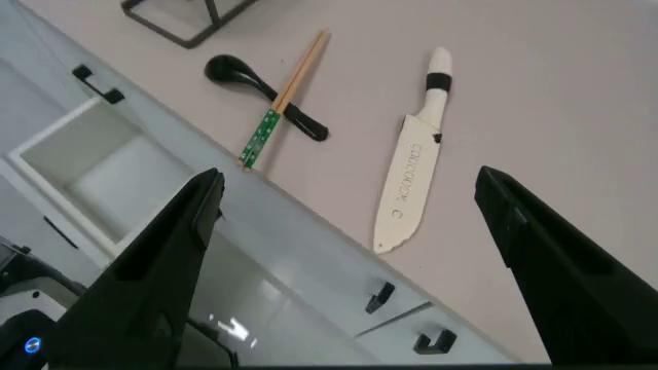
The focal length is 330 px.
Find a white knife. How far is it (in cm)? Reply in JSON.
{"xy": [407, 184], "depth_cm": 29.4}
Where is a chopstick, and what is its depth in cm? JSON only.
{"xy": [252, 149], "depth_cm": 29.8}
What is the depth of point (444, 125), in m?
0.326
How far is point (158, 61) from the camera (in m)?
0.352
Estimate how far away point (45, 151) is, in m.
0.666
